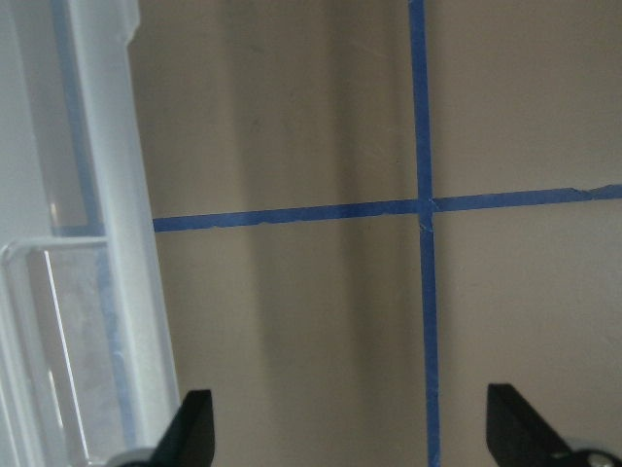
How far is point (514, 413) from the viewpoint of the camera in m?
0.124

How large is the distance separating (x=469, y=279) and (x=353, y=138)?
0.133 metres

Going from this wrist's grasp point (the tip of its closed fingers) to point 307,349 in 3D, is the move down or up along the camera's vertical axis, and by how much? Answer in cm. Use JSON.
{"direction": "down", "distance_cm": 3.0}

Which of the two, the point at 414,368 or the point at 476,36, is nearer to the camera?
the point at 476,36

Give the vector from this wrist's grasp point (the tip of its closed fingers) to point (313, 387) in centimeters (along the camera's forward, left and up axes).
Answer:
(18.9, 1.1, -6.1)

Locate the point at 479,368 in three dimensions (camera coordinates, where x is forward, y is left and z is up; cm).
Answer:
(34.2, -12.6, -10.2)

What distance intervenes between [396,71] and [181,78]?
0.145m

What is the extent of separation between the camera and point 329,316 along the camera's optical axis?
338 millimetres

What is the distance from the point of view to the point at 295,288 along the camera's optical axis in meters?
0.334

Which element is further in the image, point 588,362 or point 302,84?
point 588,362

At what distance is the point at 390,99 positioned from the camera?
0.307 meters

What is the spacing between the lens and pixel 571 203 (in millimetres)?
317

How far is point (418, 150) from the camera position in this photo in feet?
1.026

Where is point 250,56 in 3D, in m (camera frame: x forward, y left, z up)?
(0.304, 0.042, 0.119)

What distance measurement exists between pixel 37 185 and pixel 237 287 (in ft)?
0.528

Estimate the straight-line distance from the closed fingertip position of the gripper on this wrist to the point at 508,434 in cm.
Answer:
5.4

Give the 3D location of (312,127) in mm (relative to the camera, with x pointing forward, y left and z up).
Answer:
(312, 0, 73)

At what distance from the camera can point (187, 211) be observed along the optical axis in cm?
32.5

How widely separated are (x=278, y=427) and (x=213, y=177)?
0.658ft

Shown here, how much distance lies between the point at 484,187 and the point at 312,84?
139 millimetres

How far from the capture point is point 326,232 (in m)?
0.325

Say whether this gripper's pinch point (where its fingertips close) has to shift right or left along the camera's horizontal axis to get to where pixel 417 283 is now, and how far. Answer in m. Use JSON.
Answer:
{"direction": "right", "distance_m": 0.065}

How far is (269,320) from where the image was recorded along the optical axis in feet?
1.113

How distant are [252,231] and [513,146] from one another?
0.191m

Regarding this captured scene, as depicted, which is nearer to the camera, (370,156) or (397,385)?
(370,156)
